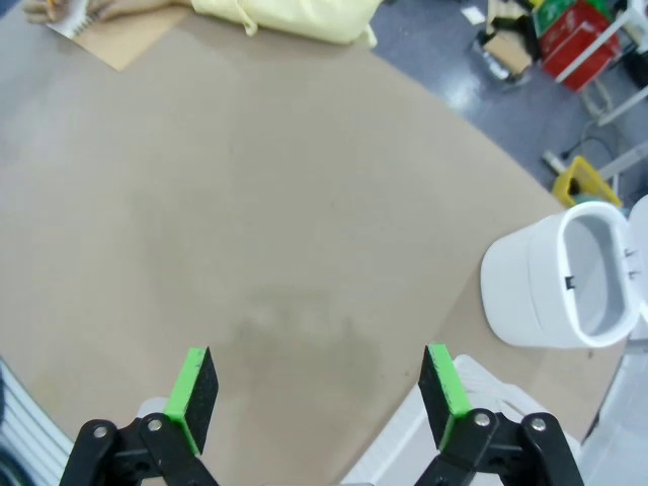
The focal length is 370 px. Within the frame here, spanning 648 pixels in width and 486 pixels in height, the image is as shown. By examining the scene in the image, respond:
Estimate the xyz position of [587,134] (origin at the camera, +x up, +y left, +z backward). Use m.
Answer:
(0.674, -1.498, -1.630)

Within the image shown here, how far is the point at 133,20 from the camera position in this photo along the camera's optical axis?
1.319 ft

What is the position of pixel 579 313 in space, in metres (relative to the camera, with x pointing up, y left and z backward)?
(-0.071, -0.301, -0.355)

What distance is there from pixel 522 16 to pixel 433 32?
64.8cm

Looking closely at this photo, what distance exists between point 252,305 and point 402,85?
1.064ft

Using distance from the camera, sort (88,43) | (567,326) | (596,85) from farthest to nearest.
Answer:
(596,85) > (88,43) > (567,326)

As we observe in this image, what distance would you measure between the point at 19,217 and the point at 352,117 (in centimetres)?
42.8

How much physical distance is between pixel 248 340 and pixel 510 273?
26.9 cm

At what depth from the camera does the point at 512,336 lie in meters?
0.358

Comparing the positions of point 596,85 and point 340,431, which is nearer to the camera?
point 340,431

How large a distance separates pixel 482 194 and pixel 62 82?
578mm

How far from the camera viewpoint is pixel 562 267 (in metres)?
0.264

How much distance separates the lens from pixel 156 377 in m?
0.332

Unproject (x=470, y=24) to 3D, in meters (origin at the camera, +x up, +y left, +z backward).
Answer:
(1.265, -0.811, -1.650)

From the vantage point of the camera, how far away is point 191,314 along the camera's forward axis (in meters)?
0.349

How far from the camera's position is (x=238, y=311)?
35.6cm

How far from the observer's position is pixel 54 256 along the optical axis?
1.106 feet

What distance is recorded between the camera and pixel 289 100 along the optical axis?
1.328ft

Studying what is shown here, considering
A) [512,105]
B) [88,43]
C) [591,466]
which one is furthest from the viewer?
[512,105]

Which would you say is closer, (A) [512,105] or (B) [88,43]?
(B) [88,43]

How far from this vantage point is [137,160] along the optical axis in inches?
14.53

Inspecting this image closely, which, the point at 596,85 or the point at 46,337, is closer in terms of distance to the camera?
the point at 46,337

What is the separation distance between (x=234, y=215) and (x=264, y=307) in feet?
0.328
